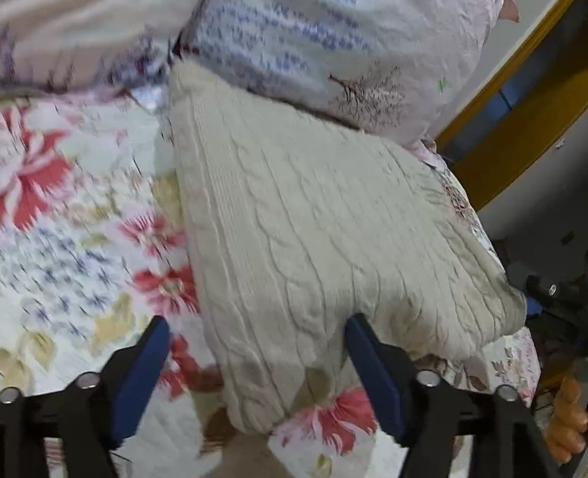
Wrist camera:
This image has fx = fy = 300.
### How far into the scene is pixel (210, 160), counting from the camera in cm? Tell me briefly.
Somewhere near 14 cm.

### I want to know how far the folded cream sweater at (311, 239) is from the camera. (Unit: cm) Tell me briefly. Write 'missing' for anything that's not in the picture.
Roughly 13 cm.

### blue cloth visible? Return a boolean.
false

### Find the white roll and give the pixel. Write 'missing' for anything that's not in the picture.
missing

